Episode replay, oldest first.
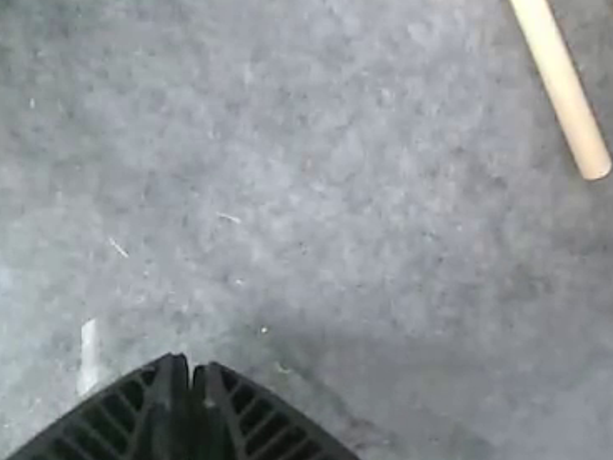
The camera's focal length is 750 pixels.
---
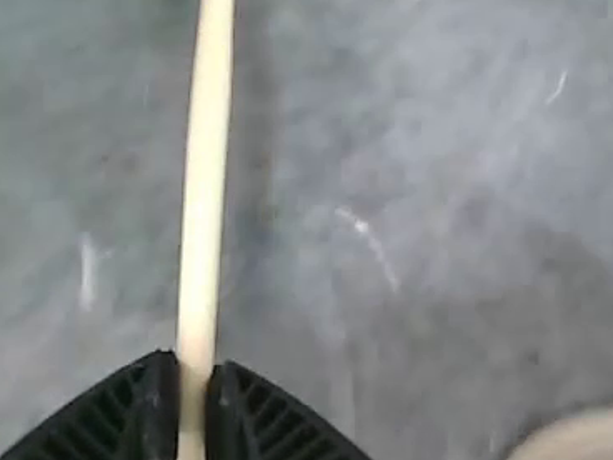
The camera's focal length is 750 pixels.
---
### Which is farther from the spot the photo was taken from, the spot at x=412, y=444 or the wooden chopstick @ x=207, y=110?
spot at x=412, y=444

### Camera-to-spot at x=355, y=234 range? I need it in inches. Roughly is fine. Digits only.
5

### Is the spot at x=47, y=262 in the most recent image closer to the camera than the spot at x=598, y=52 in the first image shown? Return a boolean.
True

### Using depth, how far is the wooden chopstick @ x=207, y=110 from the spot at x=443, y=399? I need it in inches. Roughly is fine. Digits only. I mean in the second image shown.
3

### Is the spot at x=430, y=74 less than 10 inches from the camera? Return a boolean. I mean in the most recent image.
True

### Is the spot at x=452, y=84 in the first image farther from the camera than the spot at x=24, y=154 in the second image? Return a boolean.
True

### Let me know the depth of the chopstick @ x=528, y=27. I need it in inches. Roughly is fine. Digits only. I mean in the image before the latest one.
6

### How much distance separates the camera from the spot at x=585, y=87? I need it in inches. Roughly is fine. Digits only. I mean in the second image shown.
5

